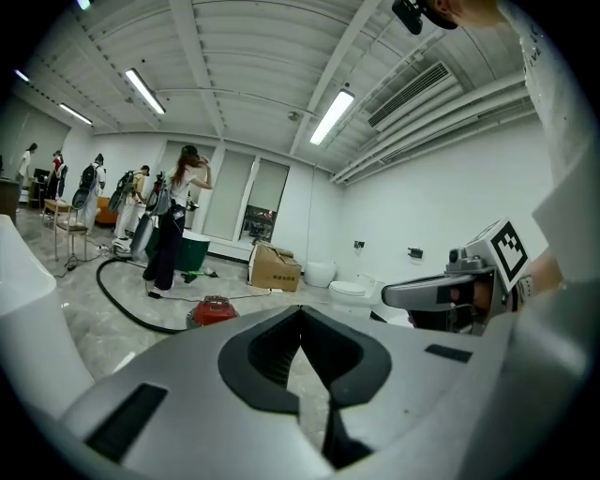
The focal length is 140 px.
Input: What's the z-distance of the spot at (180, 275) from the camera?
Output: It's about 1.62 m away.
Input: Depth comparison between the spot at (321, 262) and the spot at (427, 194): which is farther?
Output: I'd go with the spot at (321, 262).
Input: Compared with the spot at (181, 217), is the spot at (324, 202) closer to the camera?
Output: no
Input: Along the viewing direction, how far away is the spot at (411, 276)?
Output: Somewhere near 1.47 m.
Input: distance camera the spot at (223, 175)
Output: 3.08 m.
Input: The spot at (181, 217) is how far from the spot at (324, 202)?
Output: Looks like 3.08 m.
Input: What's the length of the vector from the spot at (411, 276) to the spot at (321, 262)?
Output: My estimate is 1.80 m.
